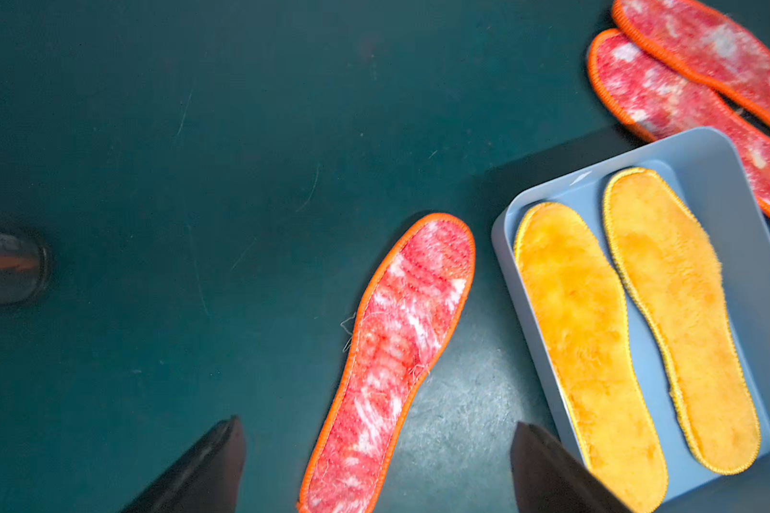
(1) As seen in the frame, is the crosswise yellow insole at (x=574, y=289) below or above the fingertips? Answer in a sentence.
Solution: The crosswise yellow insole at (x=574, y=289) appears above the fingertips in the frame.
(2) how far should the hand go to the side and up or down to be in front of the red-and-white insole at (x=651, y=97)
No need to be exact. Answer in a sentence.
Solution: Before approaching the red-and-white insole at (x=651, y=97), the arm must first move 9 inches right and 3 inches up.
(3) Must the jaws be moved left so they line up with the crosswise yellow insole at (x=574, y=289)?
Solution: No.
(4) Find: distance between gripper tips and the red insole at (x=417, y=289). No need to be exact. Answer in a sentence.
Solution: Distance from the claw tips to the red insole at (x=417, y=289) is estimated at 6 inches.
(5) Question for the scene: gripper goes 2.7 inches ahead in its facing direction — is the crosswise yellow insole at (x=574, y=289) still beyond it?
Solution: Yes.
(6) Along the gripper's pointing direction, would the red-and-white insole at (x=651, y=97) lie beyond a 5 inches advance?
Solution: Yes.
